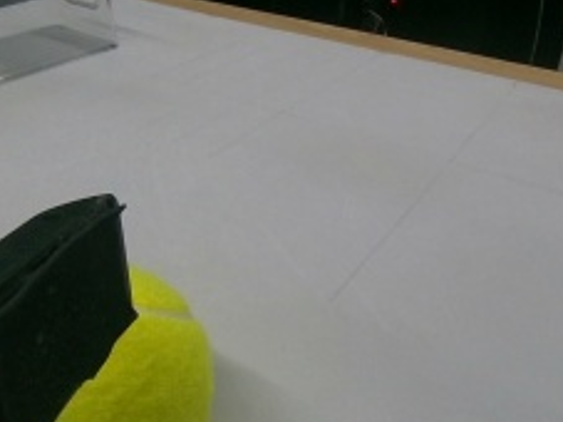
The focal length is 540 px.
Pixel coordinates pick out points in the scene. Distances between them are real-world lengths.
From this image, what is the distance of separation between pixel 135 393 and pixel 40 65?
14.37 inches

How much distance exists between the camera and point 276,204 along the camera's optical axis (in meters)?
0.277

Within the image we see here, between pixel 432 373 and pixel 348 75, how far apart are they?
281 millimetres

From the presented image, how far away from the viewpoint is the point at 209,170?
305 millimetres

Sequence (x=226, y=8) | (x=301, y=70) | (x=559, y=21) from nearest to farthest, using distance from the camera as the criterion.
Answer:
(x=301, y=70), (x=226, y=8), (x=559, y=21)

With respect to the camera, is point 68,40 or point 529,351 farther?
point 68,40

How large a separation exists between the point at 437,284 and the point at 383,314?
0.031 meters

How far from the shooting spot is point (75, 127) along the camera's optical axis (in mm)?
351

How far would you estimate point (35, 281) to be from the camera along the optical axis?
0.065 metres

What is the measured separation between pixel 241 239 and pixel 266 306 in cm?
4.6

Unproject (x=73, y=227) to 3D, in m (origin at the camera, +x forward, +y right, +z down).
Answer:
(0.075, -0.027, 0.002)

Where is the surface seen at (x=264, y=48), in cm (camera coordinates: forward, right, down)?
(47.3, -1.4, -14.2)

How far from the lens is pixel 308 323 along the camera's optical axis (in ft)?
0.692

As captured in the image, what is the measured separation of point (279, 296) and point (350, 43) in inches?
13.84

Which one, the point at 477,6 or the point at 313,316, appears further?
the point at 477,6

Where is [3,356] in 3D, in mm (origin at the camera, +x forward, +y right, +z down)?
(61, -29, 15)

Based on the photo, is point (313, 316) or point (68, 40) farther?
point (68, 40)

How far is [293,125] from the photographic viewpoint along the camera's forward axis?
1.146ft

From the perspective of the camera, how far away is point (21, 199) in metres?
0.287

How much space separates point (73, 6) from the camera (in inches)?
16.97

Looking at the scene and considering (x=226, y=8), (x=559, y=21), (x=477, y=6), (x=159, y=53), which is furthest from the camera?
(x=477, y=6)

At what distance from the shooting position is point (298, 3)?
1.491 m

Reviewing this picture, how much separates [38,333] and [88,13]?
43.2 centimetres
